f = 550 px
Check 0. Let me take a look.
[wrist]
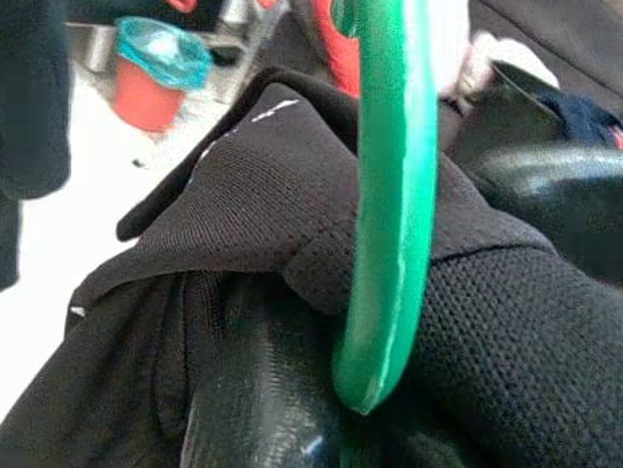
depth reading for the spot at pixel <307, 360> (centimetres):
6
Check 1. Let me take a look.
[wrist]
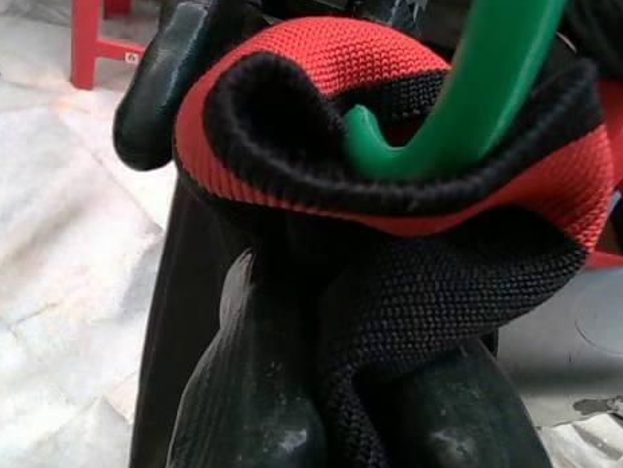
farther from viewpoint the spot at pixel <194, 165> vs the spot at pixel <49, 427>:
spot at pixel <49, 427>
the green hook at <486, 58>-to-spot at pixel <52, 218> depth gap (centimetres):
95
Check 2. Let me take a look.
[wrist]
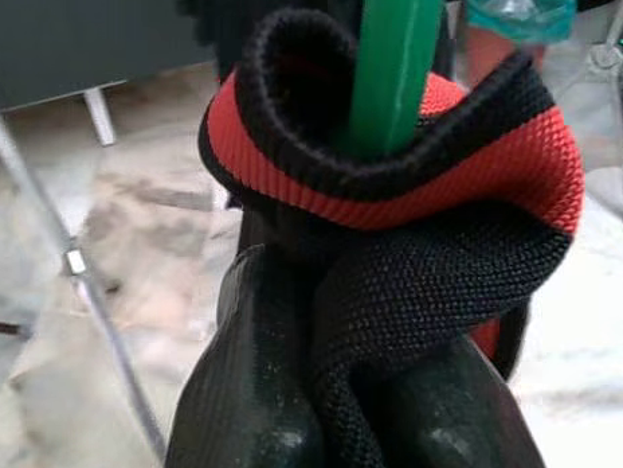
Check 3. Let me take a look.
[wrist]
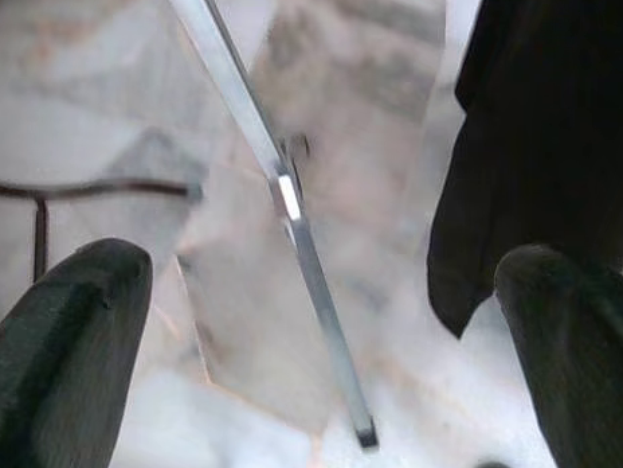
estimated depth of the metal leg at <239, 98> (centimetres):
36
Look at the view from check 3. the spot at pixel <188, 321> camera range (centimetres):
75
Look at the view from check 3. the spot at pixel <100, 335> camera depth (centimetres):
7
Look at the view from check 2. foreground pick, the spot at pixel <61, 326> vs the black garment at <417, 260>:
black garment at <417, 260>
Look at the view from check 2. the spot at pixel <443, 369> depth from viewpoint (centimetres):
6
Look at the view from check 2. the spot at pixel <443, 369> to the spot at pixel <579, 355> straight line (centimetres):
103
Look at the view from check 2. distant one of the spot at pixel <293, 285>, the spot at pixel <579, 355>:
spot at pixel <579, 355>
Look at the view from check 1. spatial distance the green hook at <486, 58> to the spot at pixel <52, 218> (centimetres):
108
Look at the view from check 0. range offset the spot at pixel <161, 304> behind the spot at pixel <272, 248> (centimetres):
4
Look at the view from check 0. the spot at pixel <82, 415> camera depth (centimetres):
11
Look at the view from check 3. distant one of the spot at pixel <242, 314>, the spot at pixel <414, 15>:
spot at pixel <414, 15>
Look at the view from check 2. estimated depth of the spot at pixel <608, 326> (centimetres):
101
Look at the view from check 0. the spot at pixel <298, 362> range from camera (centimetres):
6
